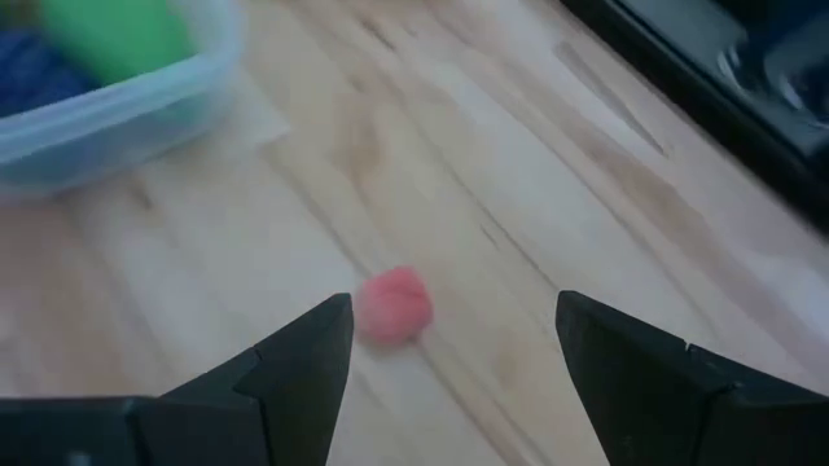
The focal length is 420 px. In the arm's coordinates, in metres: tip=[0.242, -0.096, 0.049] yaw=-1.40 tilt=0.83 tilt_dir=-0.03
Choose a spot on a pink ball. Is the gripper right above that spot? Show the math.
Pink ball: at (393, 302)
Going straight down, the gripper lands at: (406, 356)
Gap right in the image ≈ -0.009 m
Gap up in the image ≈ 0.016 m
Image right, in the arm's axes = (cos(yaw), sin(yaw)) = (cos(-1.40), sin(-1.40)) = (0.170, -0.985)
Image up, in the arm's axes = (-sin(yaw), cos(yaw)) = (0.985, 0.170)
Move = gap right * image right + gap up * image up = -0.009 * (0.170, -0.985) + 0.016 * (0.985, 0.170) = (0.014, 0.012) m
Target = tip + move = (0.242, -0.096) + (0.014, 0.012) = (0.256, -0.084) m
Length of the move = sqrt(0.014^2 + 0.012^2) = 0.018 m
Lined up (within 0.02 m)? 0.018 < 0.02, so yes
